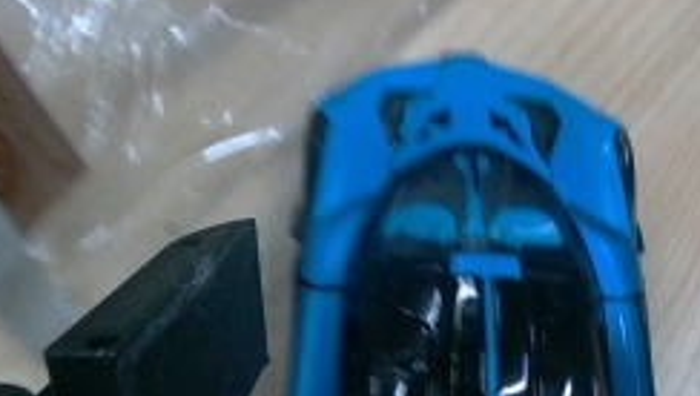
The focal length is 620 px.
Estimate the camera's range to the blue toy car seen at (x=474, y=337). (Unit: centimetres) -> 8.6cm.
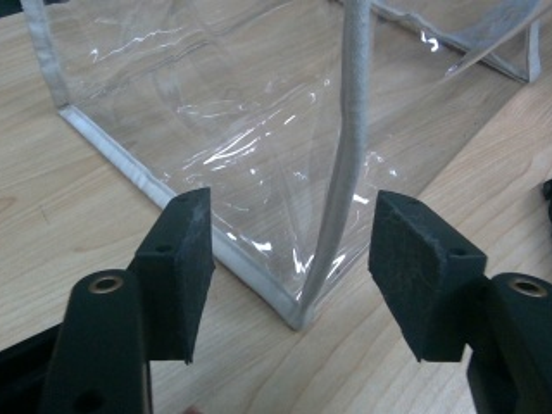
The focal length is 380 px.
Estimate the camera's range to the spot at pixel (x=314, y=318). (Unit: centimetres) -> 16.7cm.
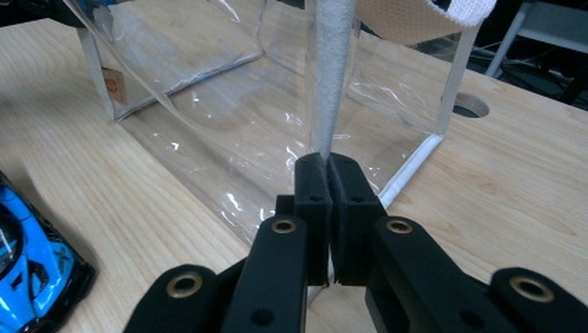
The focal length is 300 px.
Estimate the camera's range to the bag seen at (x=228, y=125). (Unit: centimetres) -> 28.4cm.
